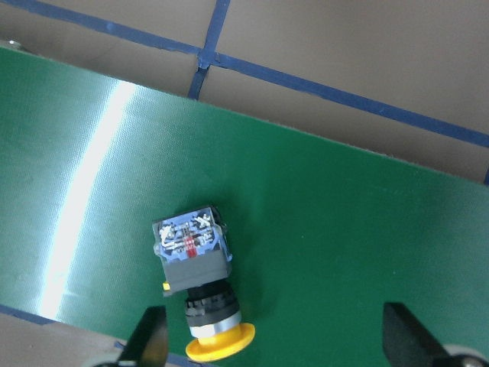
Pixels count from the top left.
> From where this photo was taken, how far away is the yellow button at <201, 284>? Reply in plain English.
Approximately 0.193 m.
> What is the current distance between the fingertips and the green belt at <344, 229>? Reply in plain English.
Approximately 0.077 m.
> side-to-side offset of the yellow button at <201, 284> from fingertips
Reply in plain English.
Roughly 0.037 m left.
